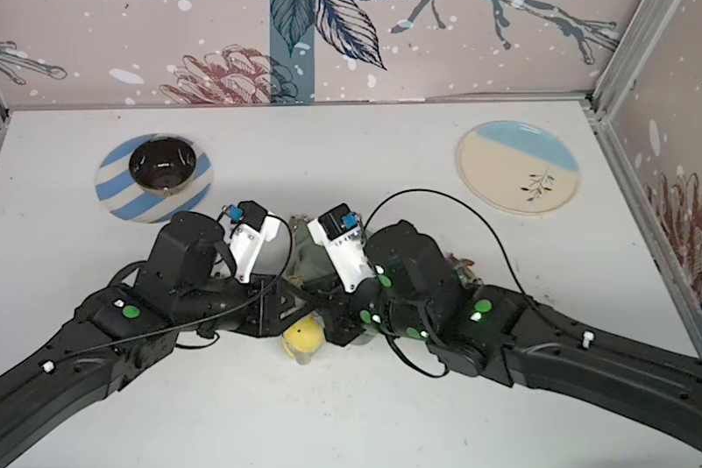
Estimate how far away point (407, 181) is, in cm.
111.5
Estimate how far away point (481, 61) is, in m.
1.25
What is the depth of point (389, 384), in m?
0.88
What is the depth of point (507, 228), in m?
1.07
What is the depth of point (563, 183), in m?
1.10
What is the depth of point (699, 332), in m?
0.99
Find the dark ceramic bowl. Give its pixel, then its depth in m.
(160, 164), 1.095 m
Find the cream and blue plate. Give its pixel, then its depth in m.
(504, 164), 1.131 m
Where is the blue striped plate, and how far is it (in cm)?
(145, 178), 109.1 cm
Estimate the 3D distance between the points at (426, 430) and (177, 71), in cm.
75.4
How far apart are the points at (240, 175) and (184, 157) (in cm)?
11.0
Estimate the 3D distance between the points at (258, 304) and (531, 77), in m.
0.85
